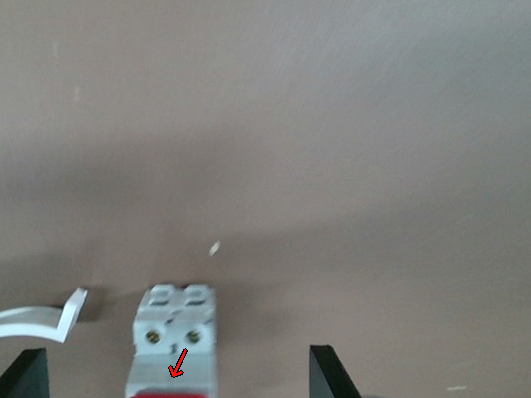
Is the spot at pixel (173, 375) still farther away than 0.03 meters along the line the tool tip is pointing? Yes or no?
no

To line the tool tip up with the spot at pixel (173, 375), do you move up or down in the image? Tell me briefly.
Down, in its own frame.

